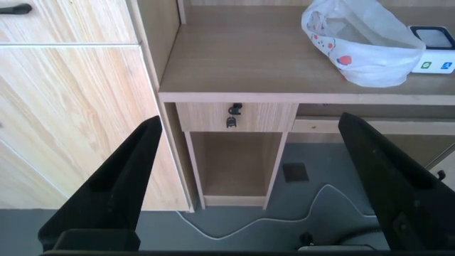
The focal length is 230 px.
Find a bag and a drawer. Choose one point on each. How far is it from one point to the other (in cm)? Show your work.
Bag: pixel (359, 48), depth ≈ 48.7 cm
Drawer: pixel (264, 116), depth ≈ 58.5 cm
Offset in the image plane ≈ 23.0 cm
Depth offset = 58.5 − 48.7 = 9.8 cm
Total distance = √(offset in the image plane² + depth offset²) = √(23.0² + 9.8²) = 25.0 cm
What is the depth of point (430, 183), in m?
0.083
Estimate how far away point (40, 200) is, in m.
1.003
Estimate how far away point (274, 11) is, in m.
0.768
